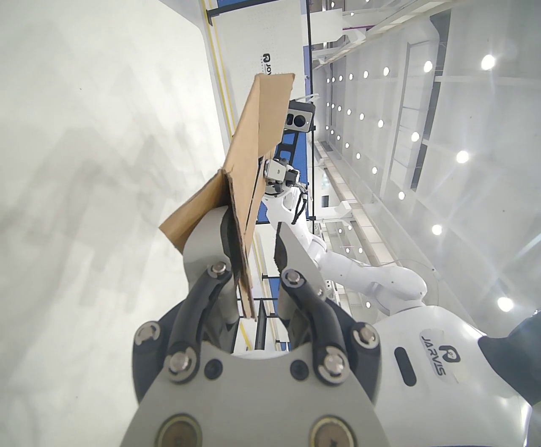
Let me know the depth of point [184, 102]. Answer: Looks like 38.9 cm.
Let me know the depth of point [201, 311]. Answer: Looks like 7.3 cm.
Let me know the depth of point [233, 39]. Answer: Looks like 232.6 cm.
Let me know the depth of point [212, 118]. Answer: Looks like 54.9 cm.
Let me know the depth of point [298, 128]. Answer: Looks like 31.3 cm.
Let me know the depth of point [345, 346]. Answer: Looks like 6.9 cm.
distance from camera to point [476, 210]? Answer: That's 296.0 cm.
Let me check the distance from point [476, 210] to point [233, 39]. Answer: Just about 427.5 cm.
